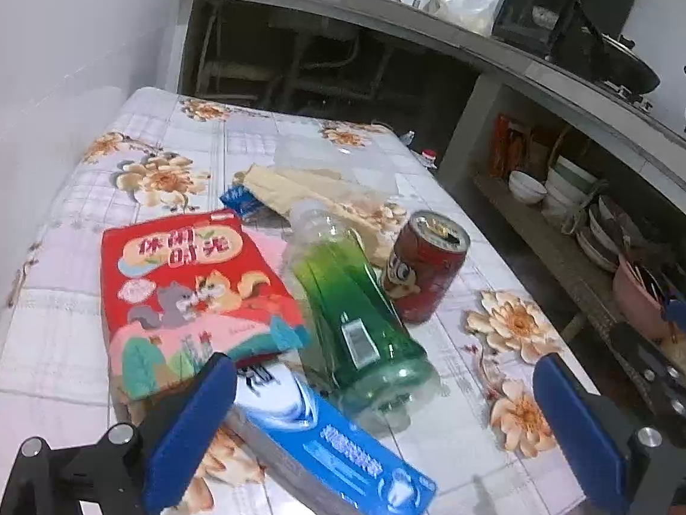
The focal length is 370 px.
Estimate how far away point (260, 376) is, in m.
0.213
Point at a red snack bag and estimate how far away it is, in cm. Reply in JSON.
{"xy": [183, 292], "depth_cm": 22.8}
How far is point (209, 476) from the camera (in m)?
0.178
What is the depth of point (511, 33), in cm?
123.0
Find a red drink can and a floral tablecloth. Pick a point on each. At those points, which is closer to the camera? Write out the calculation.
Red drink can: at (426, 262), depth: about 30.3 cm
Floral tablecloth: at (82, 334), depth: about 20.3 cm
Compare the depths: 20.3 < 30.3
Answer: floral tablecloth
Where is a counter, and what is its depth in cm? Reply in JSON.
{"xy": [560, 76], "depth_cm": 75.6}
